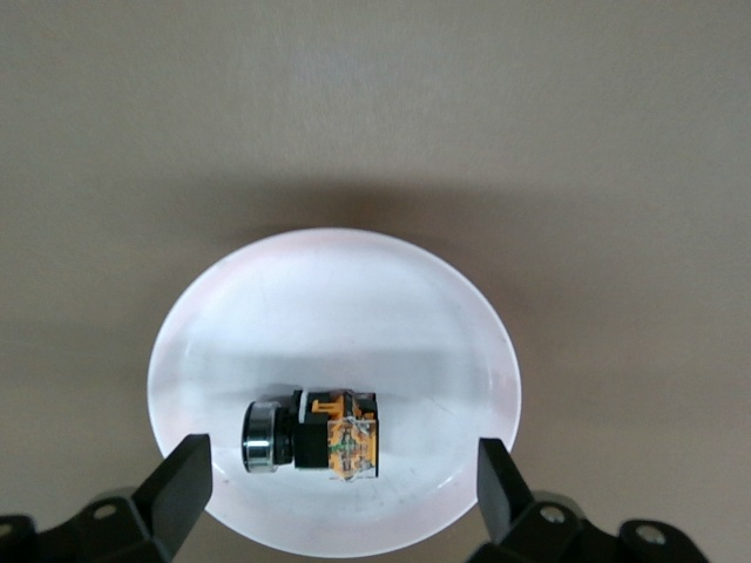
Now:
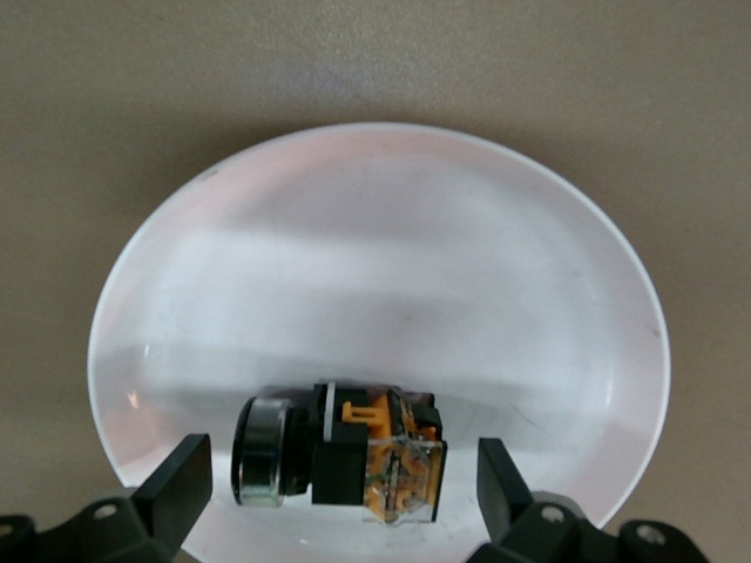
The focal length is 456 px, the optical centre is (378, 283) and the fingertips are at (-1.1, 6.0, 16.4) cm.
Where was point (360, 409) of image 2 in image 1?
[324, 404]
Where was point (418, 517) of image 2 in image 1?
[366, 474]
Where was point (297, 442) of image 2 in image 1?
[283, 427]
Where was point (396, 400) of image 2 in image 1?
[349, 398]
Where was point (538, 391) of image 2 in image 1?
[443, 386]
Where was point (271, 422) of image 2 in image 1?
[265, 416]
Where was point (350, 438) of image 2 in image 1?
[316, 421]
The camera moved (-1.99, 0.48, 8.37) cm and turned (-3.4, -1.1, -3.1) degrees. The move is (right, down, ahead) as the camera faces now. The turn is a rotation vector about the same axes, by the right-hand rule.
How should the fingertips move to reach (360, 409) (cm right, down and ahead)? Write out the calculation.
Same point in image 1: (324, 404)
Lens distortion: small
With the camera's turn undone = (324, 404) rotated by (3.4, 1.1, 3.1) degrees = (328, 372)
Shift in y = 372 − 409 = -37 px
Pixels from centre = 372 − 283 = 89 px
Depth = (focal length × move down − pixels from centre × move ahead) ÷ shift = (456 × 0.48 − 89 × 8.37) ÷ (-37) = (218.88 − 744.93) ÷ (-37) = -526.05 ÷ (-37) = 14.2 cm
Right of the camera = (x − centre x) × depth ÷ focal length = (360 − 378) × 14.2 ÷ 456 = -0.6 cm
Down from the camera = (y − centre y) × depth ÷ focal length = (409 − 283) × 14.2 ÷ 456 = 3.9 cm
Offset = (right, down, depth) − fingertips = (-0.6, 3.9, 14.2) − (-1.1, 6.0, 16.4) = (0.5, -2.1, -2.2) cm
Between the fingers? no
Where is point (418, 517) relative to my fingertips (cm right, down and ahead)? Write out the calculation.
Same point in image 1: (366, 474)
Lens distortion: small
With the camera's turn undone = (366, 474) rotated by (3.4, 1.1, 3.1) degrees = (366, 442)
Shift in y = 442 − 517 = -75 px
Pixels from centre = 442 − 283 = 159 px
Depth = (focal length × move down − pixels from centre × move ahead) ÷ shift = (456 × 0.48 − 159 × 8.37) ÷ (-75) = (218.88 − 1330.83) ÷ (-75) = -1111.95 ÷ (-75) = 14.8 cm
Right of the camera = (x − centre x) × depth ÷ focal length = (418 − 378) × 14.8 ÷ 456 = 1.3 cm
Down from the camera = (y − centre y) × depth ÷ focal length = (517 − 283) × 14.8 ÷ 456 = 7.6 cm
Offset = (right, down, depth) − fingertips = (1.3, 7.6, 14.8) − (-1.1, 6.0, 16.4) = (2.4, 1.6, -1.6) cm
Between the fingers? maybe
